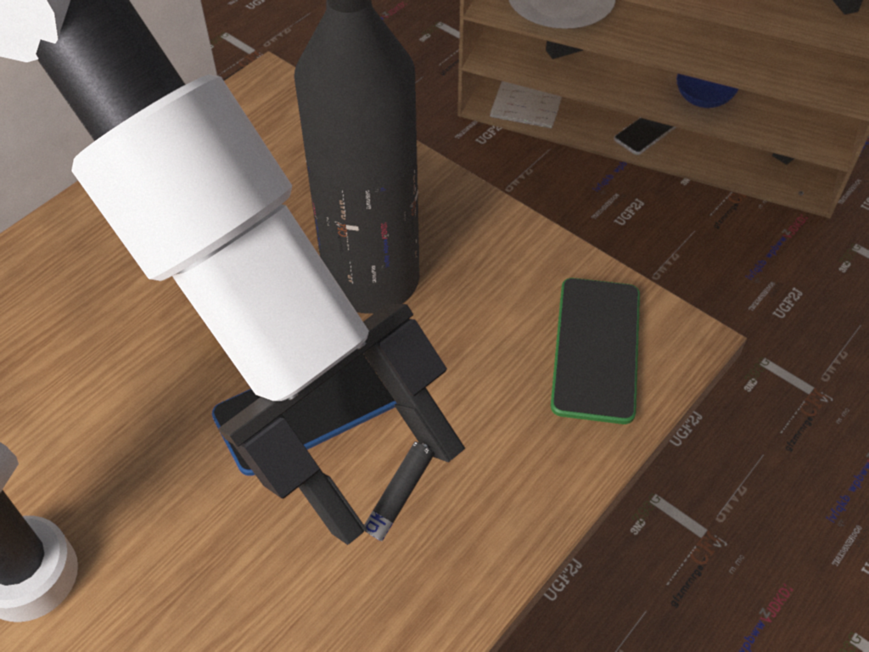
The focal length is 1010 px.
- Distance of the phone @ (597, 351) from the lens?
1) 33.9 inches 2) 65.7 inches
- 1
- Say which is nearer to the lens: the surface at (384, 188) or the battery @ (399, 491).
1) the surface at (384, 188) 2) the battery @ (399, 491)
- 2
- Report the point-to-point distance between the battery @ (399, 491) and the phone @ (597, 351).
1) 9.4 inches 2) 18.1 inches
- 2
